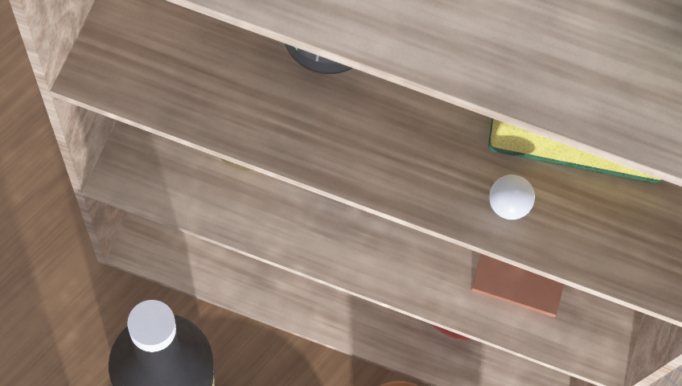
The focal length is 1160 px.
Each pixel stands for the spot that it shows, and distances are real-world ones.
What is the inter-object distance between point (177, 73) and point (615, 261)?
303 millimetres

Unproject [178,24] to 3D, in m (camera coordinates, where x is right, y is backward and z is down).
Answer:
(-0.107, -0.758, -0.110)

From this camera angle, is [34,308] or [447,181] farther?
[34,308]

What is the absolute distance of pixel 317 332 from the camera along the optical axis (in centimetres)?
105.0

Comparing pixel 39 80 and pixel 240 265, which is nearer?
pixel 39 80

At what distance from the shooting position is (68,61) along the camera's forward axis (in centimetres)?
74.1

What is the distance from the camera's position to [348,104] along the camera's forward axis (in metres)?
0.748

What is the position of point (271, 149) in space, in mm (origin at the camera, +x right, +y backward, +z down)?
(-44, -731, -28)

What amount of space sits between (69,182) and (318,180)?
43.5cm

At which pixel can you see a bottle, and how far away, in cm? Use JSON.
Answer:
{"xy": [160, 350], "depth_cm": 75.2}

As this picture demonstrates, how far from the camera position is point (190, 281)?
1057mm

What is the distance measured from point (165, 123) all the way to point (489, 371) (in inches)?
17.84

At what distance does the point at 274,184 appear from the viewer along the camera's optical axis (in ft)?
2.988

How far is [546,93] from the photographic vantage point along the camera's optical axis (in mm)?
565

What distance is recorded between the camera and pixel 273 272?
106.7 cm

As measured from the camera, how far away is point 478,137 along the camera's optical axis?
0.747 m

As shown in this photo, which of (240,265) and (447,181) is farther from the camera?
(240,265)

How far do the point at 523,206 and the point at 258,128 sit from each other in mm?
174
